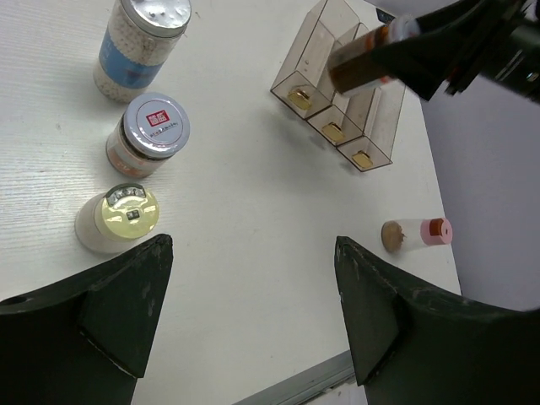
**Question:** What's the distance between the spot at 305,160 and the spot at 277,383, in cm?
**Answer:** ~33.5 cm

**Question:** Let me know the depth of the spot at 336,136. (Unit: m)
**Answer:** ~0.555 m

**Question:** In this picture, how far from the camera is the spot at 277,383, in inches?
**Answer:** ~17.6 in

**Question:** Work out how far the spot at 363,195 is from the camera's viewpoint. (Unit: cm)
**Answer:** ~61.8 cm

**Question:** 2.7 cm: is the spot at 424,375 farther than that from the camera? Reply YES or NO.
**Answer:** YES

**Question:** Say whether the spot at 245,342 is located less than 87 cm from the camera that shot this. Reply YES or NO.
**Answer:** YES

